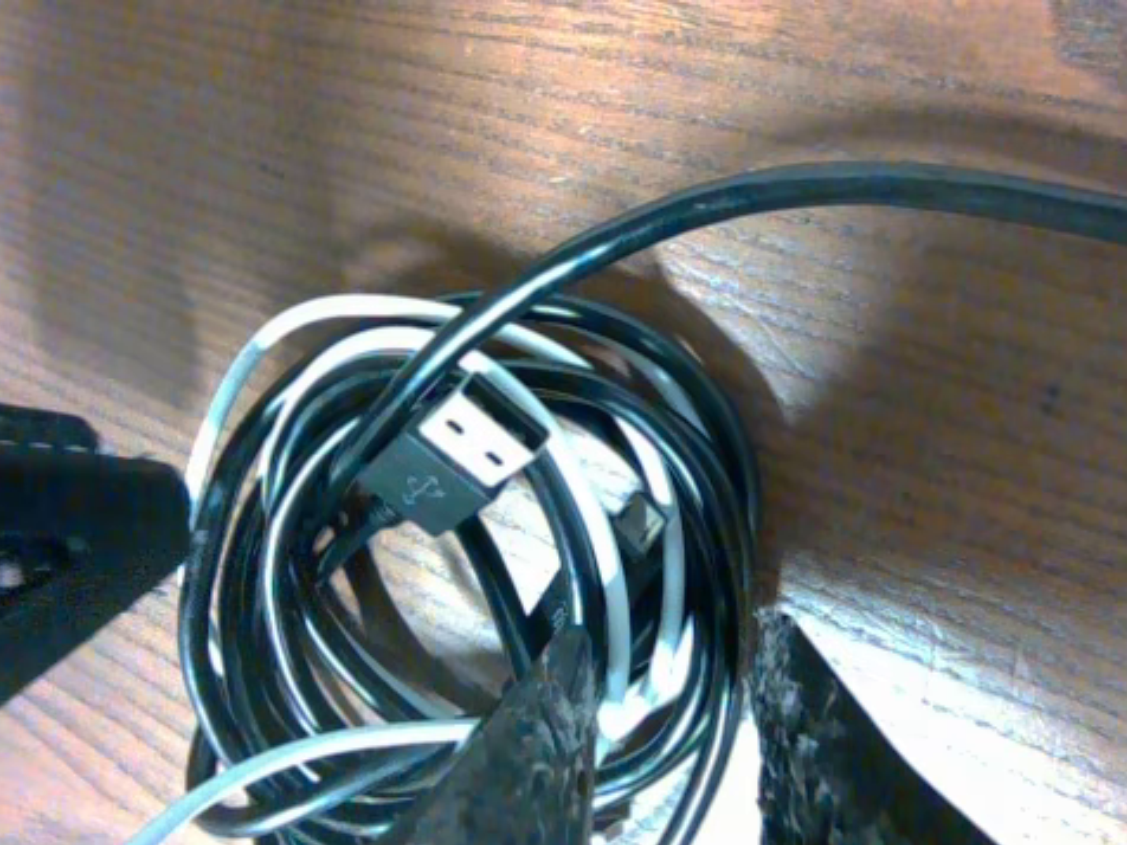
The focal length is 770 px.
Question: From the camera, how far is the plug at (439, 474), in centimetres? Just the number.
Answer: 10.5

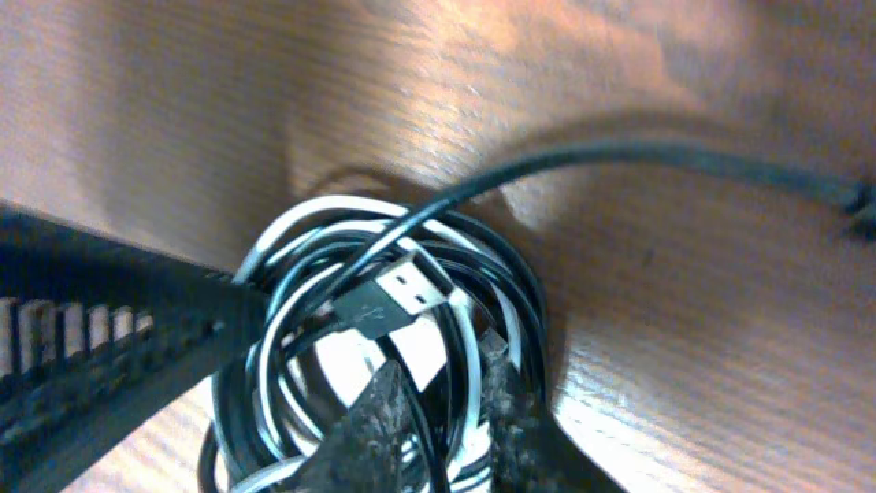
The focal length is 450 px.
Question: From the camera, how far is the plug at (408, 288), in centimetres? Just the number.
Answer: 10.8

